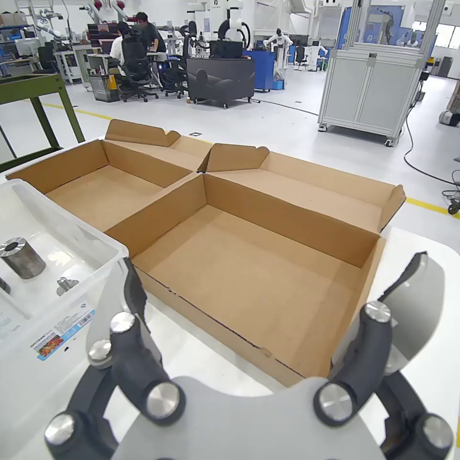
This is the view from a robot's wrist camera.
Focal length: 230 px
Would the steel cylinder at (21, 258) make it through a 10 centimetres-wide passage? yes
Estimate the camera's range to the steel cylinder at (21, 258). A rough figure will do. 0.31 metres
